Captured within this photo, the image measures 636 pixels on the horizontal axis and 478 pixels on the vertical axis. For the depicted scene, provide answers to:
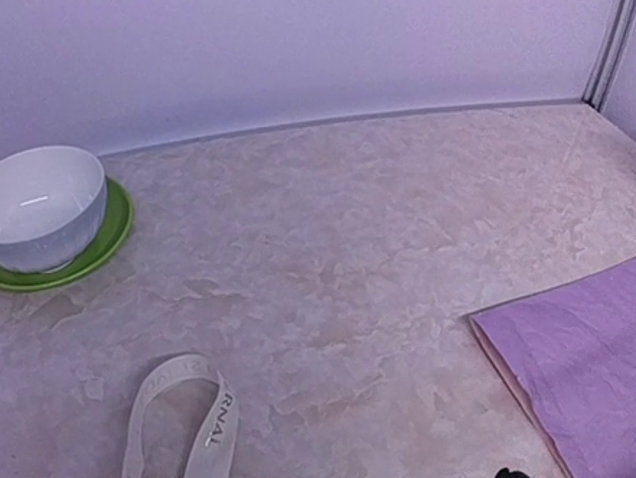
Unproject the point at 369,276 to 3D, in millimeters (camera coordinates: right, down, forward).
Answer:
(41, 29, 402)

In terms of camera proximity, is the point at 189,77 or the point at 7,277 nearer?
the point at 7,277

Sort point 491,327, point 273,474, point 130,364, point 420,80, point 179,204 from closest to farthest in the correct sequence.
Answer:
point 273,474, point 130,364, point 491,327, point 179,204, point 420,80

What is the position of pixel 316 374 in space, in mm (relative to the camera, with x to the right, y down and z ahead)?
(0, 89, 329)

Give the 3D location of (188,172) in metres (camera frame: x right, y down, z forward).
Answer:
(-0.125, -0.065, 0.480)

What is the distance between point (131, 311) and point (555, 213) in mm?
421

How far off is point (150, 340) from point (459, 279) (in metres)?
0.25

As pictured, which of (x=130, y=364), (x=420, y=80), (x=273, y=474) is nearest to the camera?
(x=273, y=474)

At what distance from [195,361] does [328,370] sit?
88mm

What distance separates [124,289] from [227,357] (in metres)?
0.10

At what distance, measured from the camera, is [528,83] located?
715 mm

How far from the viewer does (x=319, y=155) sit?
52.3 centimetres

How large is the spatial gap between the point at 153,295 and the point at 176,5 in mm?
285

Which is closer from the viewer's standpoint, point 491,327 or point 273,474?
point 273,474

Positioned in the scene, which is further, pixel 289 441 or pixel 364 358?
pixel 364 358

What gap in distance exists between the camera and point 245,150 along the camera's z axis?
516 millimetres

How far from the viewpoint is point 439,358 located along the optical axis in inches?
13.66

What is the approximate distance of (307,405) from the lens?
0.31 metres

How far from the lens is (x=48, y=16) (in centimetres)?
39.9

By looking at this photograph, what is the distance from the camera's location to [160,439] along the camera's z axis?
0.28 m

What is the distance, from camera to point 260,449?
28.4 cm

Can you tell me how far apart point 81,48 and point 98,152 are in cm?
12.3

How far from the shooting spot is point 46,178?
1.237 feet
